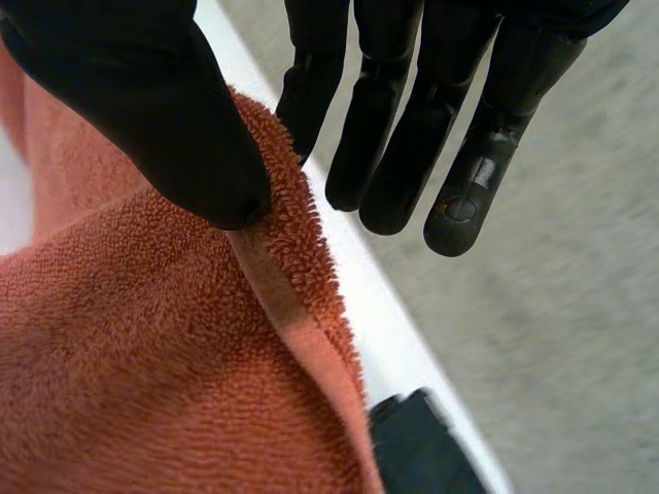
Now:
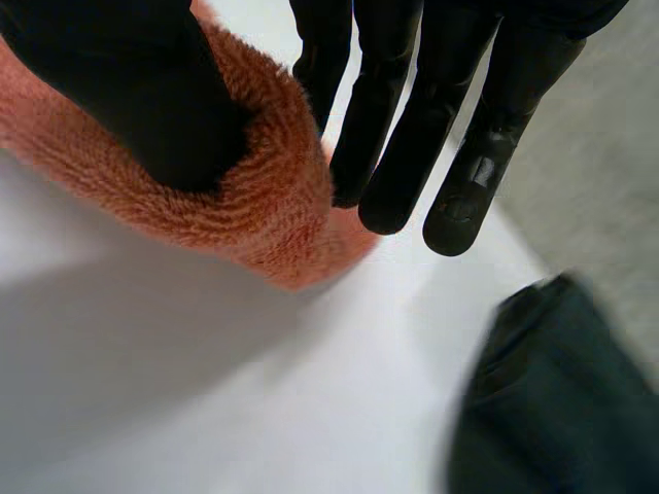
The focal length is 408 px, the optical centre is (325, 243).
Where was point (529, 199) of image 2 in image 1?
[431, 309]
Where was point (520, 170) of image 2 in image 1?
[425, 284]
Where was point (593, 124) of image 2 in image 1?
[477, 256]
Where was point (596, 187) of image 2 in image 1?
[480, 307]
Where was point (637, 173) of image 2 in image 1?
[509, 300]
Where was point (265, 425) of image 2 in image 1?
out of view
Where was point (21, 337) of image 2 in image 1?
out of view
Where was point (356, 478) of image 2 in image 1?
out of view
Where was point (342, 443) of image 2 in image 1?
out of view
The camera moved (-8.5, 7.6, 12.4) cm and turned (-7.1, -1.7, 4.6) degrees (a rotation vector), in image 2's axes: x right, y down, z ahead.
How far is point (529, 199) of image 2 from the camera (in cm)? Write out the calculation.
Match in image 1: (431, 309)
Lens distortion: small
Without the rotation = (431, 309) rotated by (7.1, 1.7, -4.6) degrees = (446, 249)
Disparity in x = 446 - 529 = -83 px
Pixels from centre = 446 - 325 = 121 px
Depth = (focal length * move right - pixels from centre * move ahead) / disparity = (408 * (-8.5) - 121 * 12.4) / (-83) = (-3468 - 1500.4) / (-83) = -4968.4 / (-83) = 59.9 cm
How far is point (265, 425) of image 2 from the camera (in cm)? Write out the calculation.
Match in image 1: out of view, so can't triangulate
Estimated depth: about 17.1 cm
